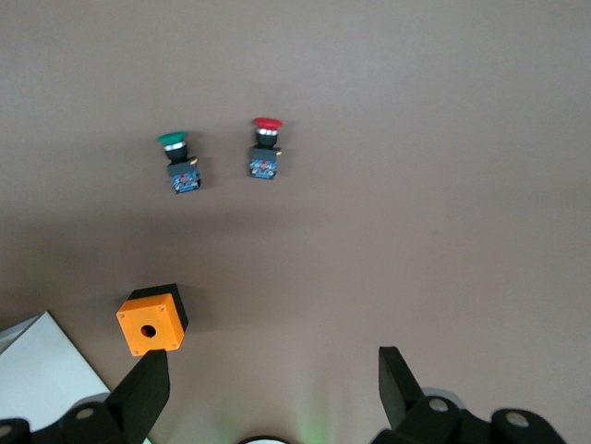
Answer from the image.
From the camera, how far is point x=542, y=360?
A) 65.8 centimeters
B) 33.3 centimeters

A

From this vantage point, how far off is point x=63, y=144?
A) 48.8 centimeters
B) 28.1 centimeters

A

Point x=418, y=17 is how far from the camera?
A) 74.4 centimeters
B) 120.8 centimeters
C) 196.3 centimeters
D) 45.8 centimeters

D

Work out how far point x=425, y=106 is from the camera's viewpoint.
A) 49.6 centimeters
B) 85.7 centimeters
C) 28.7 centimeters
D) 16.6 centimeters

A

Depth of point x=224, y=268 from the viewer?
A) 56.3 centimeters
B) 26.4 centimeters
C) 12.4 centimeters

A

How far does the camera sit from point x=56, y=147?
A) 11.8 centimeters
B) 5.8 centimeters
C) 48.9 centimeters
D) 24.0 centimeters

C

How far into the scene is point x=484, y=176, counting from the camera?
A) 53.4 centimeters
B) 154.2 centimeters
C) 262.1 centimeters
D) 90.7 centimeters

A

